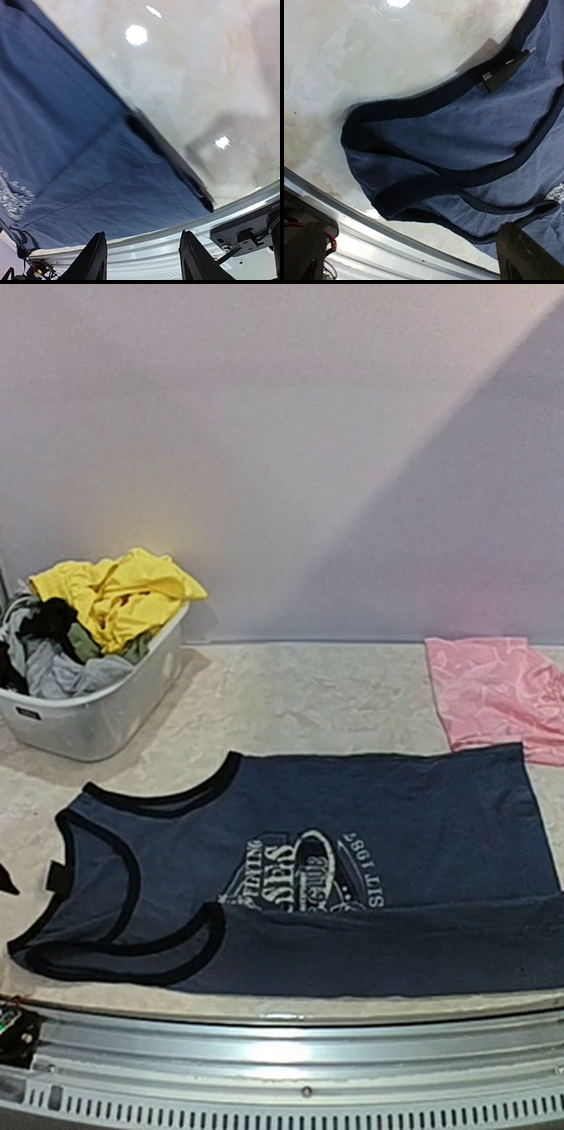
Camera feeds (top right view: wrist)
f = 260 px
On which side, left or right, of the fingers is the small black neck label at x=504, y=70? Looks like right.
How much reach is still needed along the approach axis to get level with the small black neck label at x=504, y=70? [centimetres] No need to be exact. Approximately 10 centimetres.
